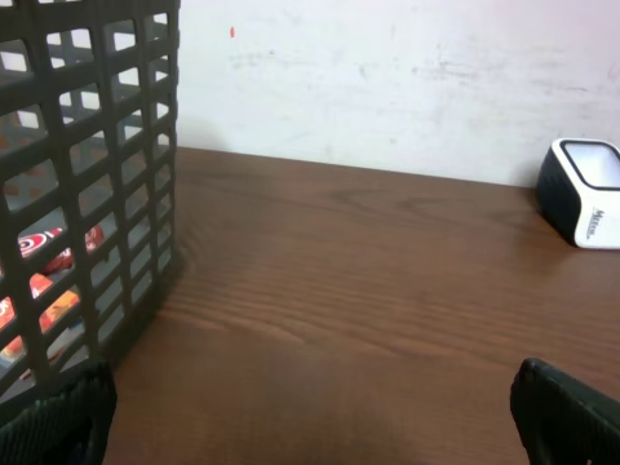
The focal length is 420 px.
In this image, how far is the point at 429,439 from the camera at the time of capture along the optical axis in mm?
262

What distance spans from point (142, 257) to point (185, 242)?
0.14 metres

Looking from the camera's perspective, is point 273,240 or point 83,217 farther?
point 273,240

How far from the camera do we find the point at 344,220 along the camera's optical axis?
1.582ft

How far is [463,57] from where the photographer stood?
0.52m

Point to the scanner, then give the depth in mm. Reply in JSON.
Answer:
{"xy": [594, 194], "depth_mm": 440}

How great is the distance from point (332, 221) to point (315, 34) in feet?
0.81

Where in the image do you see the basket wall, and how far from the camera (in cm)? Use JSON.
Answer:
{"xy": [48, 194], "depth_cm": 17.8}

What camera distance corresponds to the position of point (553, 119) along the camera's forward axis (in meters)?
0.54

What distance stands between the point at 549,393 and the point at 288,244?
36.3 centimetres

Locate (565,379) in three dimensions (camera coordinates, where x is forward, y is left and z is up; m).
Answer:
(0.079, -0.048, -0.028)

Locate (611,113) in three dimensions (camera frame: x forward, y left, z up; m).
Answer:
(0.530, -0.385, 0.153)

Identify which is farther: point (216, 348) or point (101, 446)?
point (216, 348)

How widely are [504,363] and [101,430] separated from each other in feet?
0.99

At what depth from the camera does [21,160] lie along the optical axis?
0.16 meters

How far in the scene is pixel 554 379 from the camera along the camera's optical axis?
7.8cm

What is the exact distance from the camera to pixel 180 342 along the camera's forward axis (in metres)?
0.32

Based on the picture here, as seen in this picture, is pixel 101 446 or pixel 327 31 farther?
pixel 327 31

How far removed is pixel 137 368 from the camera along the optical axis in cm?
29.2
